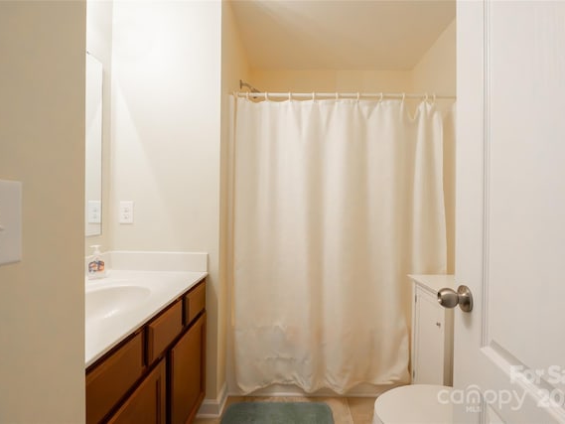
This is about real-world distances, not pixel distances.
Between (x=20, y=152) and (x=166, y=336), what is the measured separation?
0.99 meters

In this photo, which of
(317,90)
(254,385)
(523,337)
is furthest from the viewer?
(317,90)

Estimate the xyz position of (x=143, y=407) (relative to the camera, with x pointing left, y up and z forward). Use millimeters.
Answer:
(486, -686, 1079)

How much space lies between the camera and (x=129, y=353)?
0.97m

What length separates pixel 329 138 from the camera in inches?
78.7

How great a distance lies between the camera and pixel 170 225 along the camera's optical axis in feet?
5.93

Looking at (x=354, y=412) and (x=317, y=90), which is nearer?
(x=354, y=412)

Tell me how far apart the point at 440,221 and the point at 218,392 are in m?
1.76

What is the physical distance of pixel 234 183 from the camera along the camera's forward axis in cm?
200

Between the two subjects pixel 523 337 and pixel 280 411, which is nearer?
pixel 523 337

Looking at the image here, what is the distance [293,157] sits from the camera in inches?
78.5

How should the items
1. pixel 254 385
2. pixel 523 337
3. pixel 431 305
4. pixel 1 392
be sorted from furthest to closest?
pixel 254 385 → pixel 431 305 → pixel 523 337 → pixel 1 392

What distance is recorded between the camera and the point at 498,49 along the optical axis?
57 centimetres

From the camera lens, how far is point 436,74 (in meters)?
2.29

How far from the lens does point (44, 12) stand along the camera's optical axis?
471 mm

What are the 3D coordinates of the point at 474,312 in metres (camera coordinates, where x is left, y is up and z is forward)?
(-0.42, -0.22, 0.65)

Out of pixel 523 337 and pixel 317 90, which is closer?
pixel 523 337

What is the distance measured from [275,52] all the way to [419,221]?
182cm

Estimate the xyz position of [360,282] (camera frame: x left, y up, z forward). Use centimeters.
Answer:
(-53, -47, 200)

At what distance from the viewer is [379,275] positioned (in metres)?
1.98

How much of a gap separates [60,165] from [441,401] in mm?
1470

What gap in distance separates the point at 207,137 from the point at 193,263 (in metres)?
0.74

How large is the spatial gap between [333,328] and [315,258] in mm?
469
